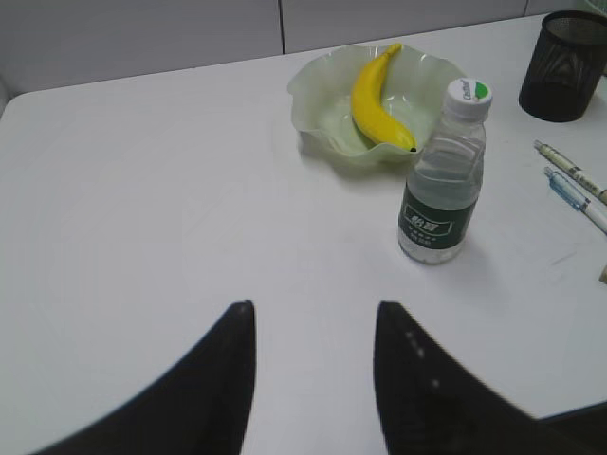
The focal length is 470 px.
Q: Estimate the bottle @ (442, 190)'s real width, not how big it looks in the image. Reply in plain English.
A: The span of the bottle @ (442, 190) from edge to edge is 4.9 cm.
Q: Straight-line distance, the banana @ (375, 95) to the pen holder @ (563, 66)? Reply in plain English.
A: Straight-line distance, the banana @ (375, 95) to the pen holder @ (563, 66): 20.4 cm.
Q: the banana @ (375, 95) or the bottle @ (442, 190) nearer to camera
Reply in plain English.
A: Between the bottle @ (442, 190) and the banana @ (375, 95), the nearer to the camera turns out to be the bottle.
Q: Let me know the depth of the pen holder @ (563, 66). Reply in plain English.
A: In camera coordinates, the pen holder @ (563, 66) has a depth of 51.4 cm.
